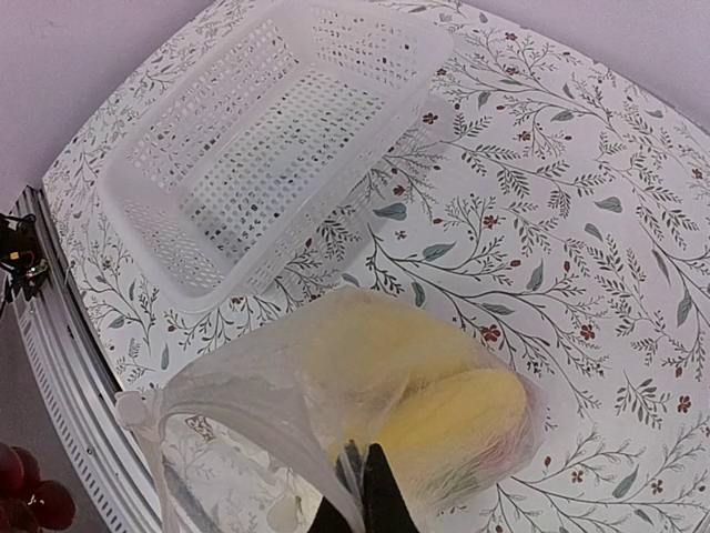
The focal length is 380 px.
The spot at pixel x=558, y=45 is 0.0 inches above the work surface.
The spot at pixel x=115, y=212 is 4.0 inches above the work surface.
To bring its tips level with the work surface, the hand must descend 8.9 inches.
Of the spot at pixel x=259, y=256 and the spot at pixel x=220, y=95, the spot at pixel x=259, y=256 is higher.
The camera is 12.9 inches above the work surface.
